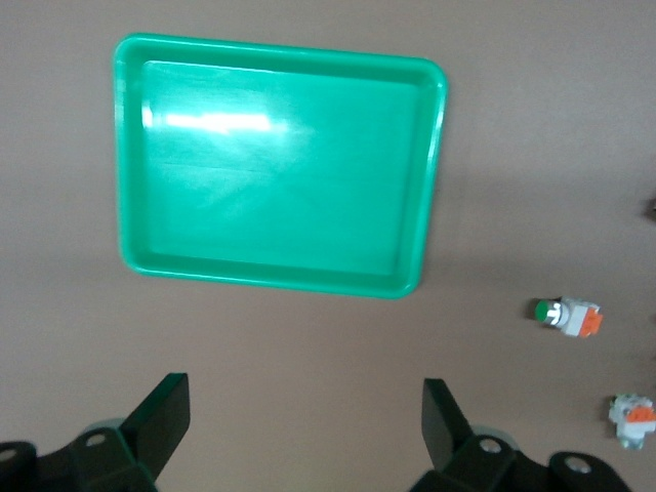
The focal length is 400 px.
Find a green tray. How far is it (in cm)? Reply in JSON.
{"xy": [279, 164], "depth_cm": 44.1}
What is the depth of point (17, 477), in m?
0.093
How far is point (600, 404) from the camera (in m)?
0.508
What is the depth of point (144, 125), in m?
0.432
